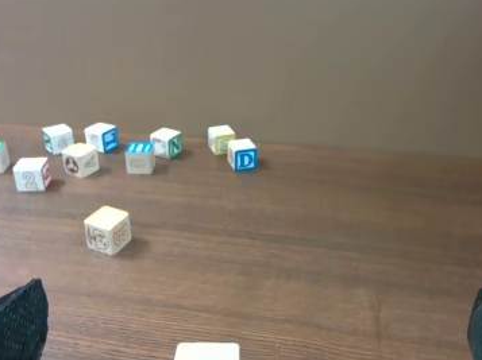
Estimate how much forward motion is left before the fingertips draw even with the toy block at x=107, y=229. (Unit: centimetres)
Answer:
about 25.1 centimeters
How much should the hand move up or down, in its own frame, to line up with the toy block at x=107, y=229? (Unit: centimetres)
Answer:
down by 15.6 centimeters
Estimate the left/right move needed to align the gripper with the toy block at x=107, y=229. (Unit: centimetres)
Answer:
left by 13.7 centimeters
